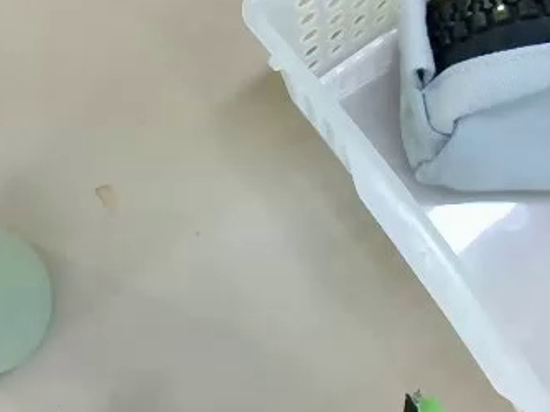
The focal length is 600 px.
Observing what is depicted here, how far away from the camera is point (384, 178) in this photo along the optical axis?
0.179m

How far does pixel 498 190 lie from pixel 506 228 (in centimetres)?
1.7

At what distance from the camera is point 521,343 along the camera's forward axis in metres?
0.238

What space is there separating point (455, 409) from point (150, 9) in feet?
0.752

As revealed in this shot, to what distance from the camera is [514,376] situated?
168 mm

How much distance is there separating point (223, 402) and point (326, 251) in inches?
3.03

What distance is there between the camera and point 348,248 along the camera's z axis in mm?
250

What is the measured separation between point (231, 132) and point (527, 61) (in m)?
0.132

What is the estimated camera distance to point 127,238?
25.5 centimetres

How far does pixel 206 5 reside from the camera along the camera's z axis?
0.274 metres

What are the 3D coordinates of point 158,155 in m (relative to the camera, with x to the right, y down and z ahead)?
(-0.051, -0.023, 0.261)

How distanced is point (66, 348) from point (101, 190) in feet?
0.239

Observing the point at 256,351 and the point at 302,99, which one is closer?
the point at 302,99

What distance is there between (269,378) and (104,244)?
9.2 cm

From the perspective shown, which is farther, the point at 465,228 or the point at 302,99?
the point at 465,228

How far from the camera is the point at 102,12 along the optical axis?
10.89 inches

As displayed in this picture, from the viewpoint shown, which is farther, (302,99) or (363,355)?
(363,355)

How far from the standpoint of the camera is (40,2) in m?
0.280

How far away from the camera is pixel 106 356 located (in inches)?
9.67

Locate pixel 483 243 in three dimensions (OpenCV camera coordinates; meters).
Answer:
(0.090, 0.015, 0.247)

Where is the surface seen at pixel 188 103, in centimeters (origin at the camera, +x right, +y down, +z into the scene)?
(-3.8, -4.7, 26.5)
